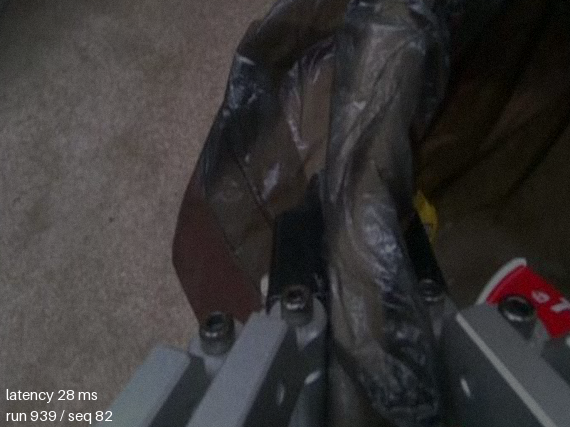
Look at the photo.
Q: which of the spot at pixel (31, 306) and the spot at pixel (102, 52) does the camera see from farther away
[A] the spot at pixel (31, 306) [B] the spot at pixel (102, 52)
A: B
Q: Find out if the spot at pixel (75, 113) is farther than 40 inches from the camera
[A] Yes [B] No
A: B
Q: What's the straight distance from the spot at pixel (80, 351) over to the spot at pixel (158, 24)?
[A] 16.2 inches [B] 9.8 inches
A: A
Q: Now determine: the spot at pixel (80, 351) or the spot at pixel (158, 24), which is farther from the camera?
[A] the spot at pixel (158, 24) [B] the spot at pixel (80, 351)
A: A
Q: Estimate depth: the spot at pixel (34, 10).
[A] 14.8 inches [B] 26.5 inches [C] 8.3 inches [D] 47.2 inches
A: B
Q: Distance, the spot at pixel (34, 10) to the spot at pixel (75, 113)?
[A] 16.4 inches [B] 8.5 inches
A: B
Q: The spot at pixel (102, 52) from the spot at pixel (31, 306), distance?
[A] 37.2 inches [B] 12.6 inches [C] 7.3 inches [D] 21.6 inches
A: B
